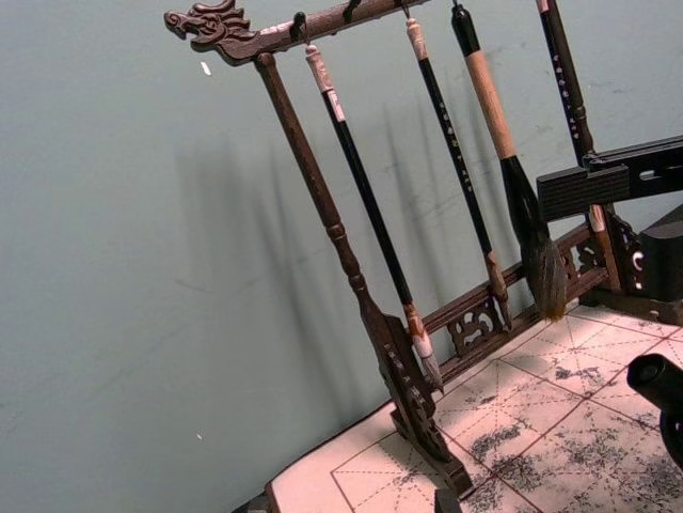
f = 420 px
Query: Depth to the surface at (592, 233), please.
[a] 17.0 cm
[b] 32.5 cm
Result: b
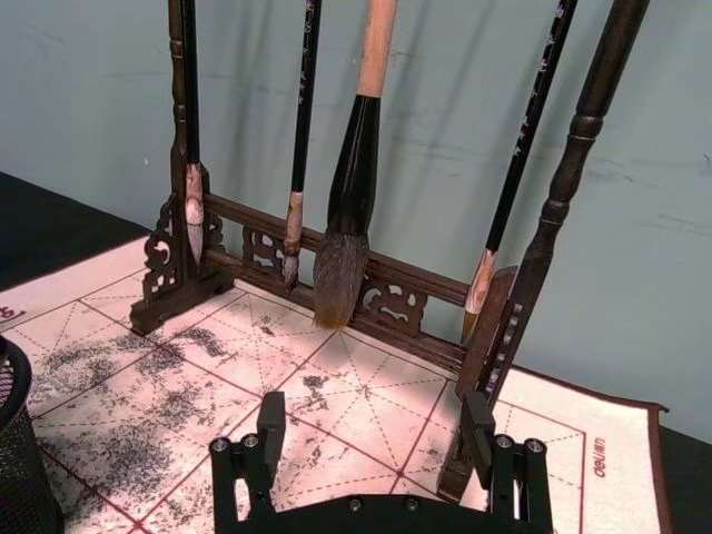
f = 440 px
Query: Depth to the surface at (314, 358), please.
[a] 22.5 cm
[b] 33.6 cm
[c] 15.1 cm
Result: b
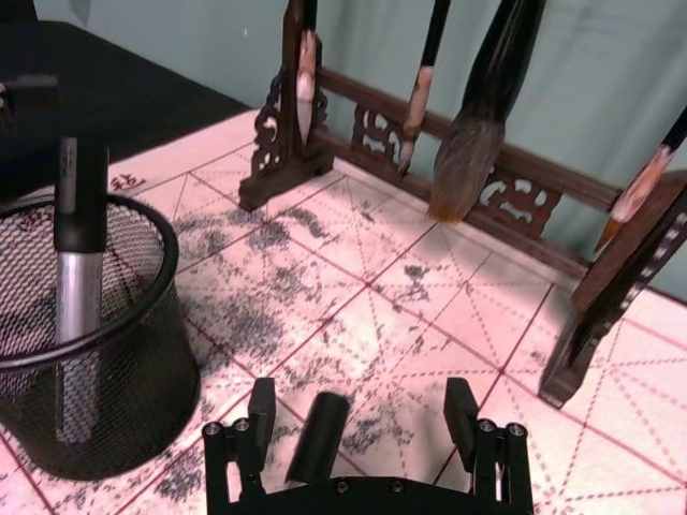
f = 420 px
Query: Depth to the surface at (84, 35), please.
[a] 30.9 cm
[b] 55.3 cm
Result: b
